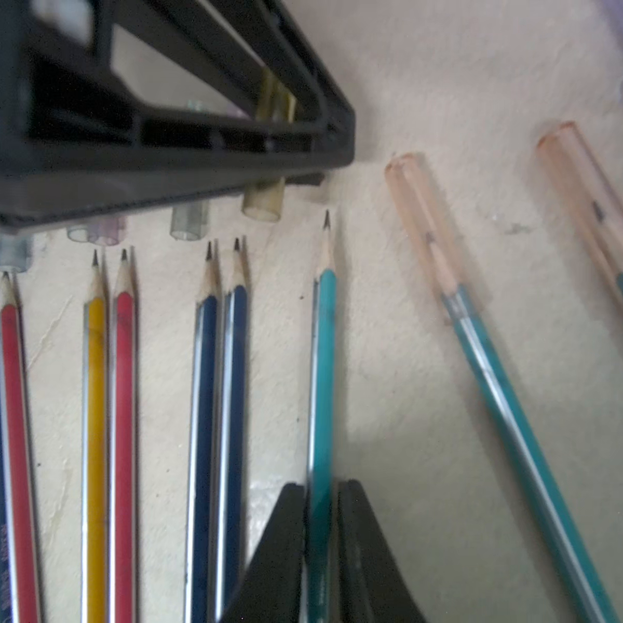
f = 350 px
How far above or below the gripper's pointing line is the teal pencil at pixel (325, 284) in the wrist camera image? Answer in a sentence. -> Move 0.046m up.
How far past the fingertips, in the pointing direction, is the teal pencil at pixel (325, 284)? Tell me briefly. -> 0.037m forward.
